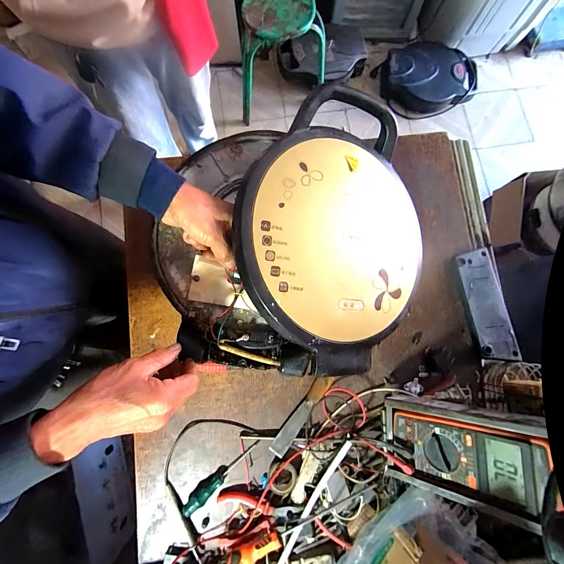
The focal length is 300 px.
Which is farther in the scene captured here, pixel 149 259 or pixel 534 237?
pixel 534 237

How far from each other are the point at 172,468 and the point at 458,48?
6.794 ft

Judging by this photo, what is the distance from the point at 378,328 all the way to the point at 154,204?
34.2cm

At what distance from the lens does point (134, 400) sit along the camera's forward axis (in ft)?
0.976

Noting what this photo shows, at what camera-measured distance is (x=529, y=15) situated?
1424 mm

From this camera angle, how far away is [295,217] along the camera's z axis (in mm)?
382

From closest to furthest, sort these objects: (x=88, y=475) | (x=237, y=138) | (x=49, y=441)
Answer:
(x=49, y=441) → (x=237, y=138) → (x=88, y=475)

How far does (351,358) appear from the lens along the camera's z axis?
417mm

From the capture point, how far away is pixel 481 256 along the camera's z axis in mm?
516

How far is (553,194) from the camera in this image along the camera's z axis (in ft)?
3.297

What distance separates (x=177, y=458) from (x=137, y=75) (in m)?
0.787

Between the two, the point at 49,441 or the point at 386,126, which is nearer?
the point at 49,441

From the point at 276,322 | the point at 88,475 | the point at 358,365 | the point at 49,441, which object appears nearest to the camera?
the point at 49,441

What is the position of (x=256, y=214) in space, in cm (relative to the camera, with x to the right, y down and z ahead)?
(-3.2, -8.3, 36.4)

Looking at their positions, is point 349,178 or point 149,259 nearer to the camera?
point 349,178

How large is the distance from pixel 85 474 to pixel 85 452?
6.7 cm

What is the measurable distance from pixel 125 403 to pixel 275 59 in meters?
1.670

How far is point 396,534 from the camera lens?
15.59 inches

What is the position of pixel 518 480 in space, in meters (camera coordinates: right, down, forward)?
(0.266, 0.223, 0.334)

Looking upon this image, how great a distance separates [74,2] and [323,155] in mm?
462

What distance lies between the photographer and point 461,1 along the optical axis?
136.5cm

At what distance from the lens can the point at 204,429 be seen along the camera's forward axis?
0.472m

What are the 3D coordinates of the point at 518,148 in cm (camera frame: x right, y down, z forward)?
(122.8, -69.4, 154.5)
